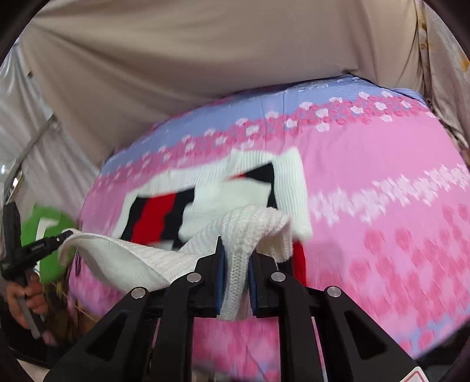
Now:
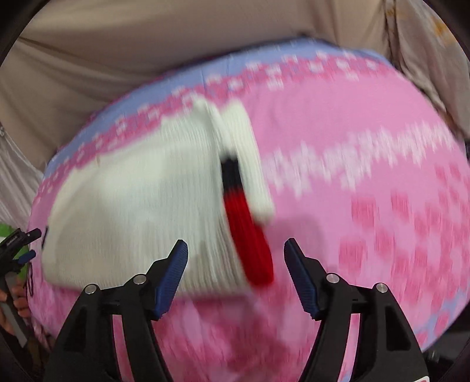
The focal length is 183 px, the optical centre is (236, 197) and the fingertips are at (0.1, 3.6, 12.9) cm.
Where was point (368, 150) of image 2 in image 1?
[387, 191]
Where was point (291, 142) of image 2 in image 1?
[330, 183]
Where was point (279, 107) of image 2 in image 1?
[325, 148]
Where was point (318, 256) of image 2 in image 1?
[337, 271]
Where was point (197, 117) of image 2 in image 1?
[262, 153]
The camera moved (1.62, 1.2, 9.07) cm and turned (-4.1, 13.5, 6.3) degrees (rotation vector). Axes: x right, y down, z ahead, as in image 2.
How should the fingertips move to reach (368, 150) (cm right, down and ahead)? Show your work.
In image 1: (387, 191)
Lens distortion: too large to triangulate
Depth ~ 19.1 cm
Right of the camera ~ 17.8 cm
Down from the camera ~ -6.4 cm
Offset = (right, down, depth) - fingertips = (17.8, -6.4, 19.1) - (0.1, 3.6, 12.9) = (17.7, -10.0, 6.2) cm
Would the fingertips close on that exact spot? no
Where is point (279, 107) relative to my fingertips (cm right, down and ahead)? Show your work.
In image 1: (325, 148)
Lens distortion: too large to triangulate
Depth ~ 26.0 cm
Right of the camera ~ 6.9 cm
Down from the camera ~ -14.5 cm
Offset = (right, down, depth) - fingertips = (6.9, -14.5, 26.0) - (0.1, 3.6, 12.9) = (6.8, -18.1, 13.1) cm
Would the fingertips close on that exact spot? no
